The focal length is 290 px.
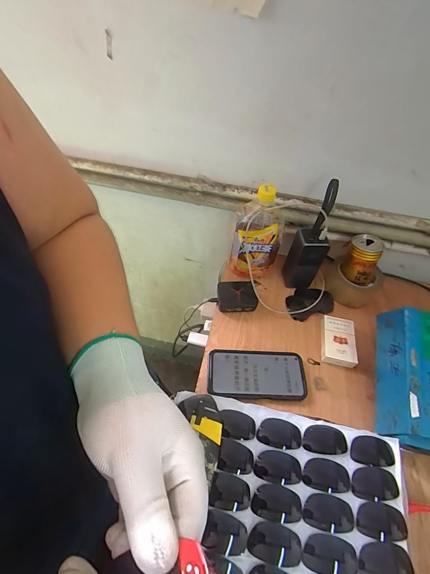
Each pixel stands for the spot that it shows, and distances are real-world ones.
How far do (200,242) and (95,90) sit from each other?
14.20 inches

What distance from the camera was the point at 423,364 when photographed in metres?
0.415

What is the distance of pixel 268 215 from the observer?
594mm

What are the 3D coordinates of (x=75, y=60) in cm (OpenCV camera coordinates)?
(-22.1, -35.9, 46.4)

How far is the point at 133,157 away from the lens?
22.68 inches

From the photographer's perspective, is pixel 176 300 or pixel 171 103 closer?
pixel 171 103

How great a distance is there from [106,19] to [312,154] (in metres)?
0.383

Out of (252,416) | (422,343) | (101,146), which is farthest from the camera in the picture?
(101,146)

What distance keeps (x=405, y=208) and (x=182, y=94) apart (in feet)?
1.586

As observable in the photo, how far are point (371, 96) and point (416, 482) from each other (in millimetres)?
555

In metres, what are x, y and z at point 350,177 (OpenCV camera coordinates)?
(0.263, -0.212, 0.566)

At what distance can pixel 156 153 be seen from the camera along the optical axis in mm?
559

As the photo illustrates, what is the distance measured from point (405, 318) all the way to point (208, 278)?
1.661ft

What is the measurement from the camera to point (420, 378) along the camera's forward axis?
40.9cm

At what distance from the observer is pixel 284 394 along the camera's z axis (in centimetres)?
47.8

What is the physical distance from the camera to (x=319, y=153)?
1.784 feet

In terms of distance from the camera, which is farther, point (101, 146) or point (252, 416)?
point (101, 146)

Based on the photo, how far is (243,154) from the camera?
0.547 m

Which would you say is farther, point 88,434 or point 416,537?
point 416,537

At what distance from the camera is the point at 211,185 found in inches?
22.69

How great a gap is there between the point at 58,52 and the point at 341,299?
66.3 centimetres

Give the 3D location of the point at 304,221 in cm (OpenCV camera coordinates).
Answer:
(18.4, -13.4, 60.0)

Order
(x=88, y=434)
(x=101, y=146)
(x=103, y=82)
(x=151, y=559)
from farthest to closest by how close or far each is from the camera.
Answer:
(x=101, y=146) > (x=103, y=82) > (x=88, y=434) > (x=151, y=559)
